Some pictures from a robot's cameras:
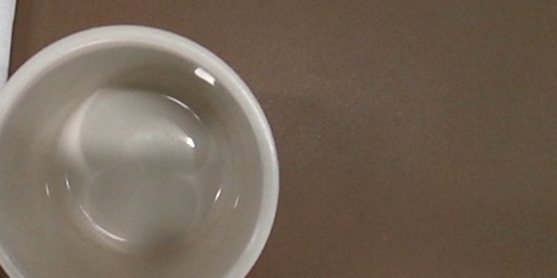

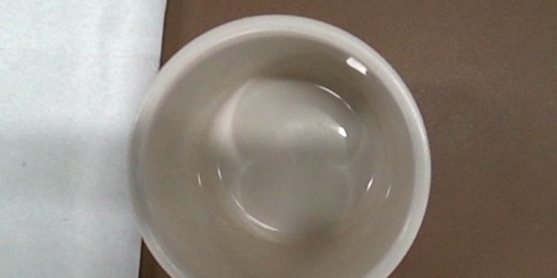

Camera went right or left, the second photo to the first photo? right
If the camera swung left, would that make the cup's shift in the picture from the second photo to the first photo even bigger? no
